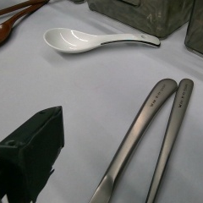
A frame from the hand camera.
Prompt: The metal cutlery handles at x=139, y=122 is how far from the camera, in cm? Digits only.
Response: 14.6

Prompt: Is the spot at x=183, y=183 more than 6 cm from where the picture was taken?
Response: Yes

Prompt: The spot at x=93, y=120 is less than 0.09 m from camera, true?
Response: No

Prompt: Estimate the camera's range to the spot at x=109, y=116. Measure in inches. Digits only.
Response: 6.3

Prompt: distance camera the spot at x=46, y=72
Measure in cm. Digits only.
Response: 21.4

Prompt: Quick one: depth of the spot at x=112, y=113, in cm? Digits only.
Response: 16.1

